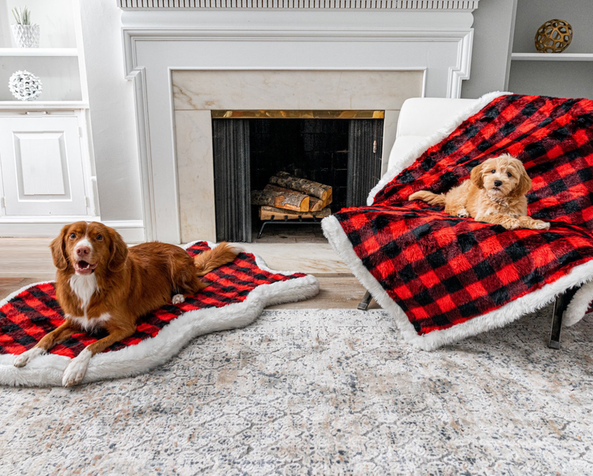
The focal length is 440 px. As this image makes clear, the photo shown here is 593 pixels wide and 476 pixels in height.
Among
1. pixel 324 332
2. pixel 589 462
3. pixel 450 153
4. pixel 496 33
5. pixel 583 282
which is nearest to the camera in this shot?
pixel 589 462

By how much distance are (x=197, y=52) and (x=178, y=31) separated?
0.50 ft

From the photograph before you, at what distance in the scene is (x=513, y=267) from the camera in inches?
58.2

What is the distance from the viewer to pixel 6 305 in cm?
175

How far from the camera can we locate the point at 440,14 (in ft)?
8.67

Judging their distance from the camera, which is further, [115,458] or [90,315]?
[90,315]

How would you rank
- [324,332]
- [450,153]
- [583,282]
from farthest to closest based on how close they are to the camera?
[450,153]
[324,332]
[583,282]

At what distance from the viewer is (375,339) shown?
1678 millimetres

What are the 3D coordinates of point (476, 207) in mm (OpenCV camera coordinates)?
(733, -126, 1775)

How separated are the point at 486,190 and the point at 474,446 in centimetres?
96

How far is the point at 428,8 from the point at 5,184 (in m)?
3.07

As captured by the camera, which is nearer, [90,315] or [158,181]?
[90,315]

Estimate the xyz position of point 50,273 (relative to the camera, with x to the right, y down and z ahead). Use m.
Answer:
(-1.33, 0.19, 2.36)

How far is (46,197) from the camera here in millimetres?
3145

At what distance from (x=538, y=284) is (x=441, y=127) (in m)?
1.14

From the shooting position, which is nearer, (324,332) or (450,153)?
(324,332)

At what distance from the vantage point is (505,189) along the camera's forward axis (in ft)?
5.34

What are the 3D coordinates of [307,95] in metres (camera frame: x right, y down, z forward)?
(0.07, -0.92, 2.80)

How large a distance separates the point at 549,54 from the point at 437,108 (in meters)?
1.16

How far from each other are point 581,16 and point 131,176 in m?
3.32

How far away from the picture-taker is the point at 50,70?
3.18 m

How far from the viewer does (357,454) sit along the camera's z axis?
3.58 feet

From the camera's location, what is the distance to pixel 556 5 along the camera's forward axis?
305cm
